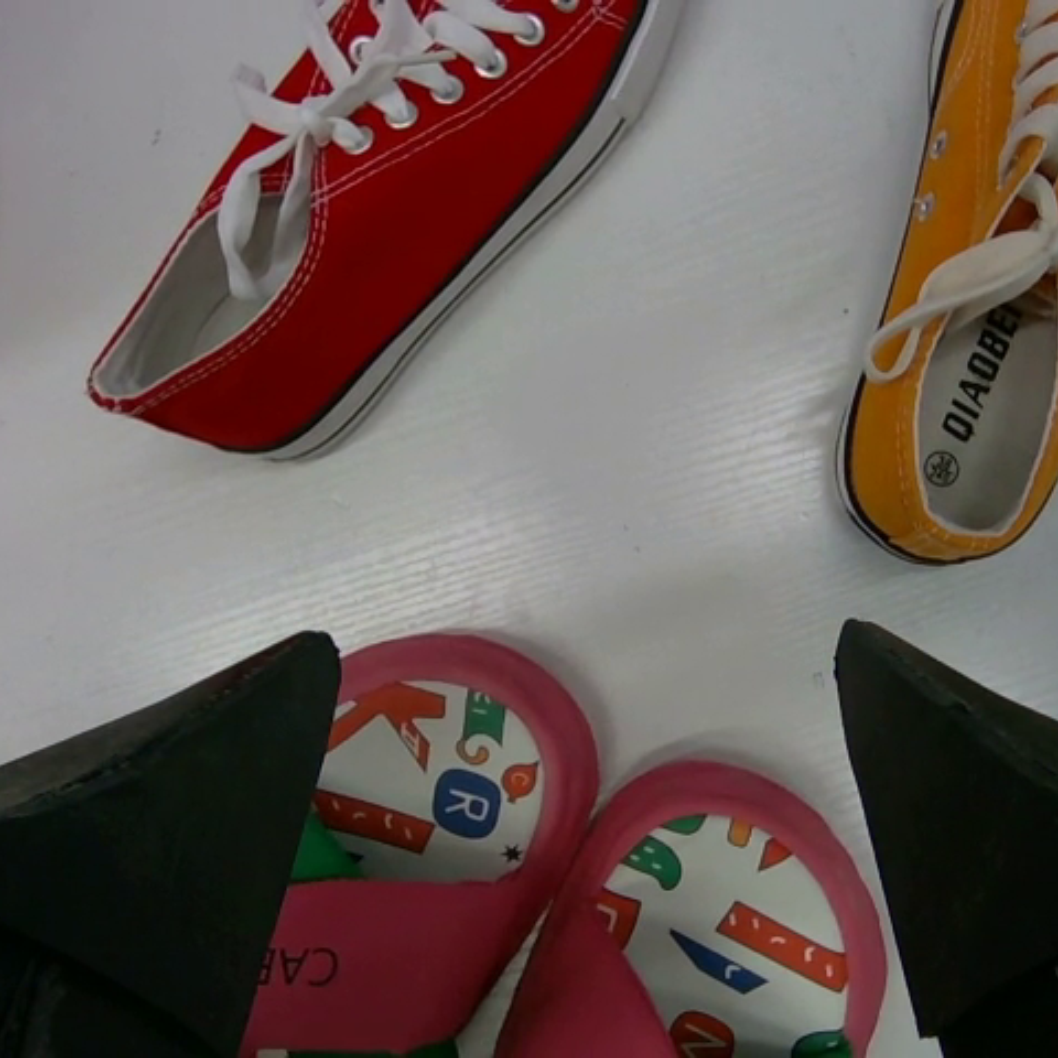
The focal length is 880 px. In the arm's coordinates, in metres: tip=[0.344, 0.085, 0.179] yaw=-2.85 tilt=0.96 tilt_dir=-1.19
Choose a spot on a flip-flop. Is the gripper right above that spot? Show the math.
Flip-flop: at (710, 931)
Spot straight below the gripper: (655, 624)
Offset right in the picture ≈ 0.018 m
Offset up in the picture ≈ -0.092 m
Picture right, in the arm's axes = (cos(yaw), sin(yaw)) = (cos(-2.85), sin(-2.85)) = (-0.958, -0.287)
Picture up, in the arm's axes = (-sin(yaw), cos(yaw)) = (0.287, -0.958)
Move = offset right × picture right + offset up × picture up = 0.018 × (-0.958, -0.287) + (-0.092) × (0.287, -0.958) = (-0.044, 0.083) m
Goal = tip + move = (0.344, 0.085) + (-0.044, 0.083) = (0.300, 0.168) m
Distance to move = √((-0.044)² + 0.083²) = 0.094 m
Lined up (within 0.02 m)? 0.094 ≥ 0.02, so no
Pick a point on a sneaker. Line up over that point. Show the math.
Sneaker: at (417, 142)
Spot straight below the gripper: (655, 624)
Offset right in the picture ≈ -0.062 m
Offset up in the picture ≈ 0.143 m
Picture right, in the arm's axes = (cos(yaw), sin(yaw)) = (cos(-2.85), sin(-2.85)) = (-0.958, -0.287)
Picture up, in the arm's axes = (-sin(yaw), cos(yaw)) = (0.287, -0.958)
Move = offset right × picture right + offset up × picture up = -0.062 × (-0.958, -0.287) + 0.143 × (0.287, -0.958) = (0.100, -0.119) m
Goal = tip + move = (0.344, 0.085) + (0.100, -0.119) = (0.444, -0.034) m
Distance to move = √(0.100² + (-0.119)²) = 0.155 m
Lined up already (within 0.02 m)? 0.155 ≥ 0.02, so no
